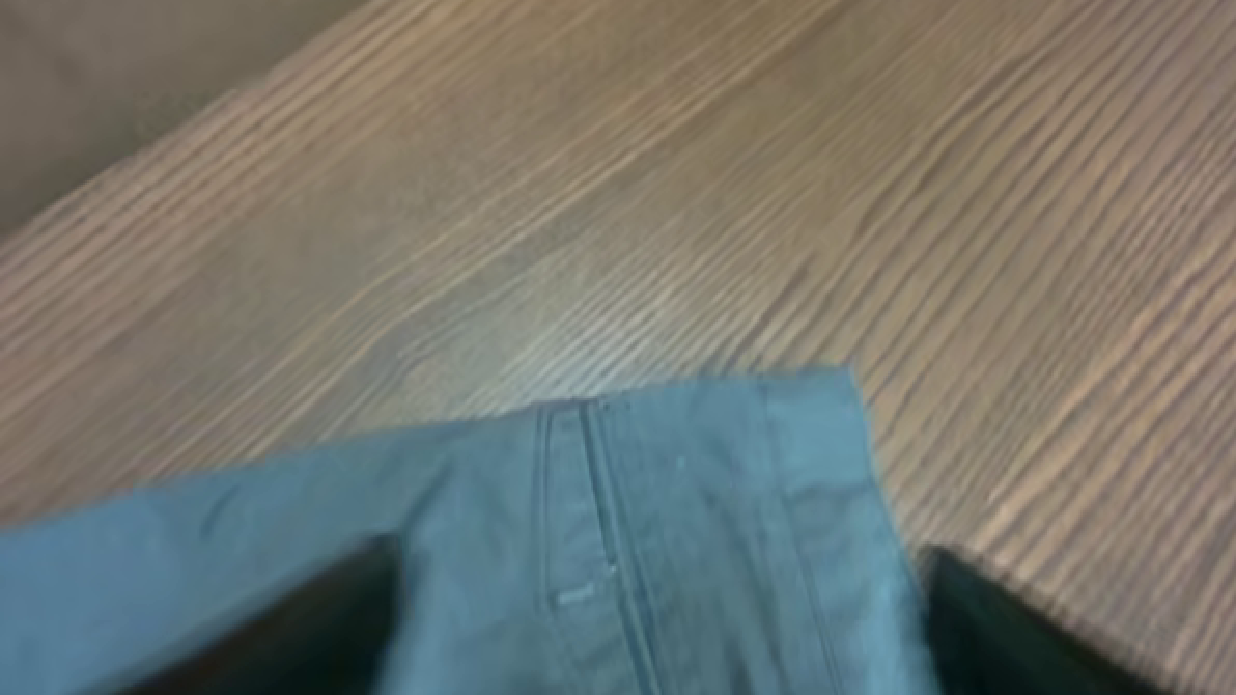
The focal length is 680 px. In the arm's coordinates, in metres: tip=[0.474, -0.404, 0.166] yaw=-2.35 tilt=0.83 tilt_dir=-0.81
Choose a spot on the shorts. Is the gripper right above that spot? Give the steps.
Shorts: at (664, 517)
Spot straight below the gripper: (646, 585)
Gap right in the picture ≈ 0.006 m
Gap up in the picture ≈ 0.024 m
Picture right, in the arm's axes = (cos(yaw), sin(yaw)) = (cos(-2.35), sin(-2.35)) = (-0.703, -0.711)
Picture up, in the arm's axes = (-sin(yaw), cos(yaw)) = (0.711, -0.703)
Move = gap right × picture right + gap up × picture up = 0.006 × (-0.703, -0.711) + 0.024 × (0.711, -0.703) = (0.013, -0.021) m
Target = tip + move = (0.474, -0.404) + (0.013, -0.021) = (0.487, -0.425) m
Distance to move = √(0.013² + (-0.021)²) = 0.025 m
Lined up (within 0.02 m)? 0.025 ≥ 0.02, so no
